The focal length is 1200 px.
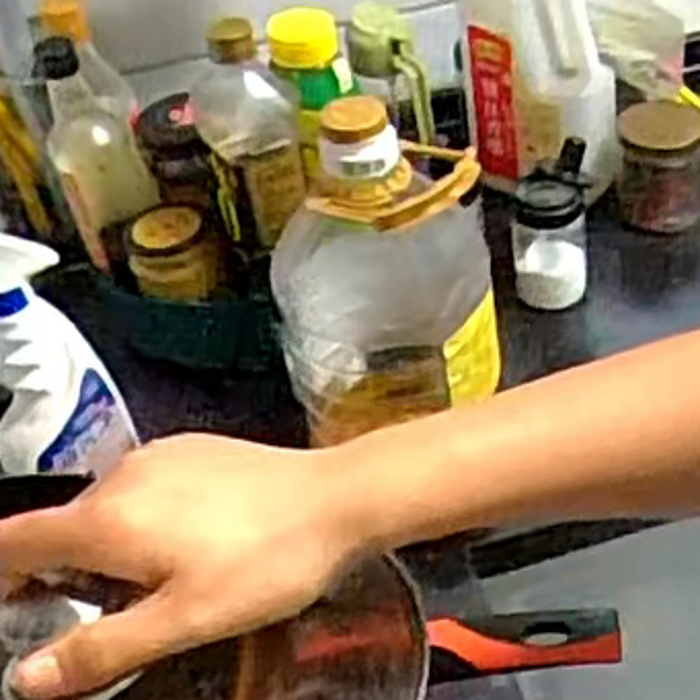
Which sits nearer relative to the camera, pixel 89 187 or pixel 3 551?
pixel 3 551

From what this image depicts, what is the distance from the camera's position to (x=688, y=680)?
122.3 cm

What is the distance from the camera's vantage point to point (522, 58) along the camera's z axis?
116.1cm

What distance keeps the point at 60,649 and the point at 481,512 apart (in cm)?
15.1

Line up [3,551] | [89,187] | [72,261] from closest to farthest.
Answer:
[3,551], [89,187], [72,261]

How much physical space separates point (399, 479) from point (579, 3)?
762 millimetres

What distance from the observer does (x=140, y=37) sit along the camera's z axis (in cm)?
131.8

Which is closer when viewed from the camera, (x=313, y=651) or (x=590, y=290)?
(x=313, y=651)

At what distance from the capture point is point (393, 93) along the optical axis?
122.3 cm

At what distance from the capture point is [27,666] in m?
0.42

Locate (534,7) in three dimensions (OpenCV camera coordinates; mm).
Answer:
(172, -318, 1104)

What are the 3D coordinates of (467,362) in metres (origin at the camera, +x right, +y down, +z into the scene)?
(0.080, 0.008, 0.815)

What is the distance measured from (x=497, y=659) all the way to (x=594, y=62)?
2.335ft

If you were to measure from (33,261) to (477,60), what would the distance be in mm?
501

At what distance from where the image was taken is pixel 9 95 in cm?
124.3

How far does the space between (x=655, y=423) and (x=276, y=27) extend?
62.4cm

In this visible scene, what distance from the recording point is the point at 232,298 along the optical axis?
40.89 inches

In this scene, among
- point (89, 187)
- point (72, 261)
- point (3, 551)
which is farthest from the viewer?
point (72, 261)

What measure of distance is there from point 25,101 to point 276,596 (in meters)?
0.90

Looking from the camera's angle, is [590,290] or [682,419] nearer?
[682,419]

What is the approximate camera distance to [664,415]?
449mm

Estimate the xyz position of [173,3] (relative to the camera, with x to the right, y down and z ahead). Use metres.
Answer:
(-0.177, -0.353, 1.260)

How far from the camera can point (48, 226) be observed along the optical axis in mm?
1320
